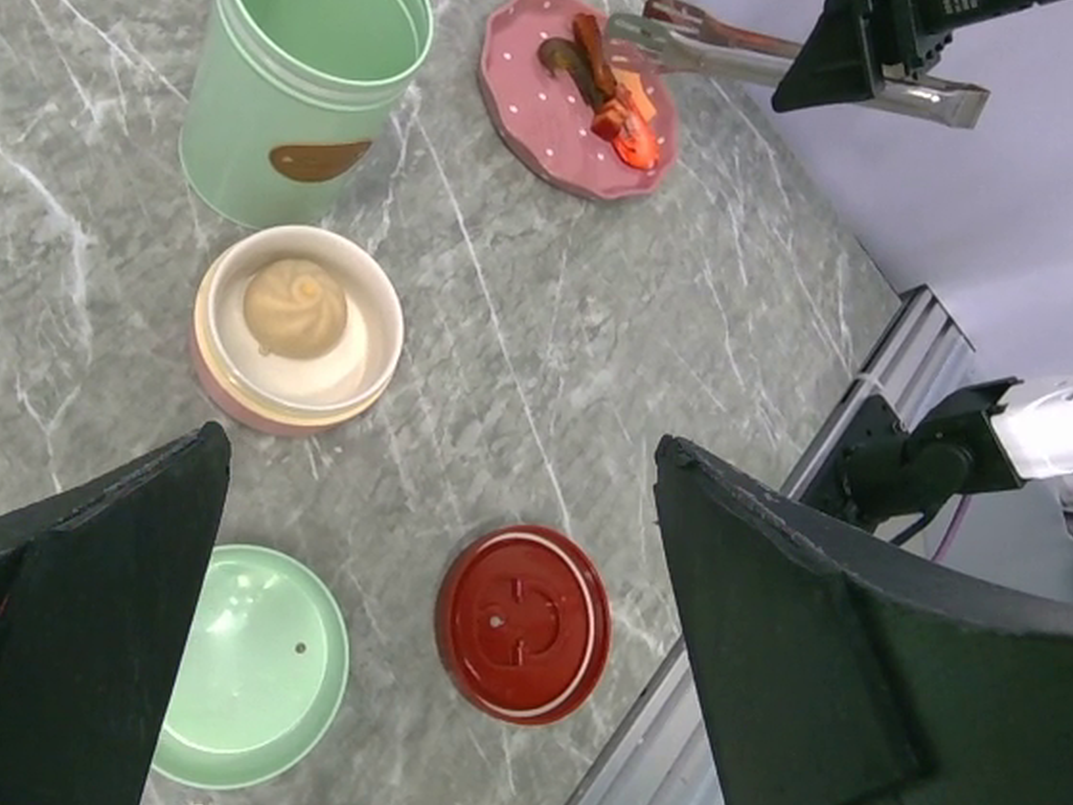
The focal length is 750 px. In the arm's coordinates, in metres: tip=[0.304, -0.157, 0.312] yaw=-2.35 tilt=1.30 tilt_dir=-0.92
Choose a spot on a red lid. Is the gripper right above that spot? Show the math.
Red lid: at (524, 625)
Spot straight below the gripper: (210, 584)
Gap right in the picture ~ 0.190 m
Gap up in the picture ~ -0.015 m
Picture right, in the arm's axes = (cos(yaw), sin(yaw)) = (cos(-2.35), sin(-2.35)) = (-0.703, -0.711)
Picture up, in the arm's axes = (-sin(yaw), cos(yaw)) = (0.711, -0.703)
Move = gap right * picture right + gap up * picture up = 0.190 * (-0.703, -0.711) + (-0.015) * (0.711, -0.703) = (-0.144, -0.125) m
Target = tip + move = (0.304, -0.157) + (-0.144, -0.125) = (0.160, -0.282) m
Distance to move = sqrt((-0.144)**2 + (-0.125)**2) = 0.191 m
Lined up (within 0.02 m)? 0.191 >= 0.02, so no
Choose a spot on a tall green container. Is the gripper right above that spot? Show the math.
Tall green container: at (320, 29)
Spot straight below the gripper: (210, 584)
Gap right in the picture ~ 0.005 m
Gap up in the picture ~ 0.302 m
Picture right, in the arm's axes = (cos(yaw), sin(yaw)) = (cos(-2.35), sin(-2.35)) = (-0.703, -0.711)
Picture up, in the arm's axes = (-sin(yaw), cos(yaw)) = (0.711, -0.703)
Move = gap right * picture right + gap up * picture up = 0.005 * (-0.703, -0.711) + 0.302 * (0.711, -0.703) = (0.211, -0.216) m
Target = tip + move = (0.304, -0.157) + (0.211, -0.216) = (0.515, -0.373) m
Distance to move = sqrt(0.211**2 + (-0.216)**2) = 0.302 m
Lined up (within 0.02 m)? 0.302 >= 0.02, so no
